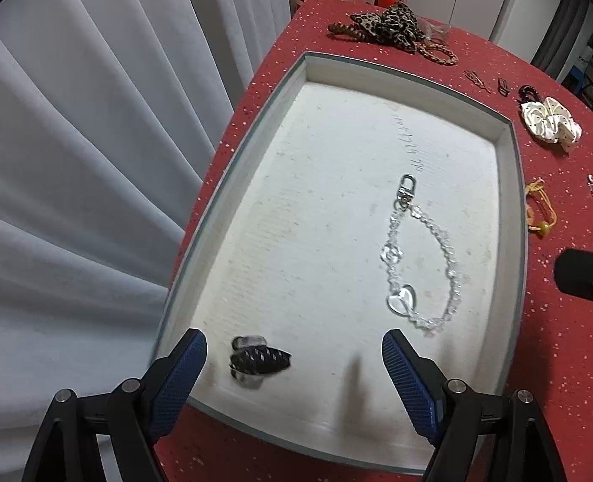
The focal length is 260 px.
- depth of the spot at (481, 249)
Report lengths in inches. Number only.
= 6.4
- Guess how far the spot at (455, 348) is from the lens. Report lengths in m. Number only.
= 0.142
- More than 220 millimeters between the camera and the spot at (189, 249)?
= No
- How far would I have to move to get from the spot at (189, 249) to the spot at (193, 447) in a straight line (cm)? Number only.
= 14.3
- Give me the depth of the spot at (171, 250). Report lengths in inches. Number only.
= 16.9
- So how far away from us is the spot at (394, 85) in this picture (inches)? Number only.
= 7.9
